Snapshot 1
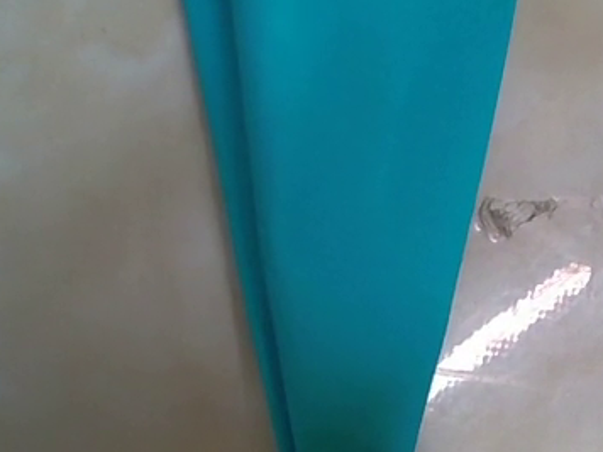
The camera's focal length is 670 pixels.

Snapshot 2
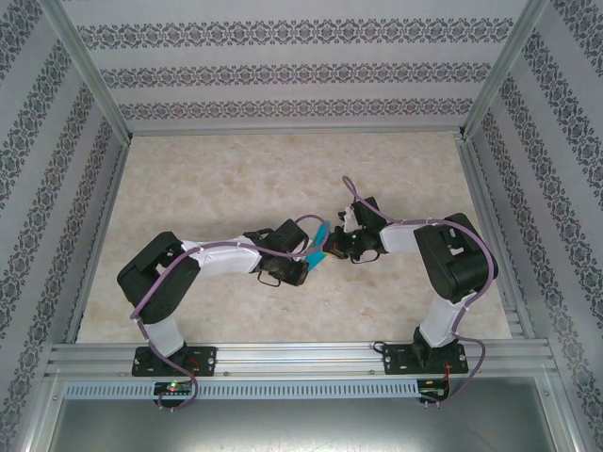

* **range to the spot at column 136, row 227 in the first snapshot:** 84 millimetres
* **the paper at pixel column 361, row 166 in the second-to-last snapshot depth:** 89 millimetres
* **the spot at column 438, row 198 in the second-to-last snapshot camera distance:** 91 millimetres
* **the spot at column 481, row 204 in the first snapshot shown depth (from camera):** 93 millimetres
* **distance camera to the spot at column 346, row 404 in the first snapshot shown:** 91 millimetres
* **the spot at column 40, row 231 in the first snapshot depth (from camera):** 82 millimetres
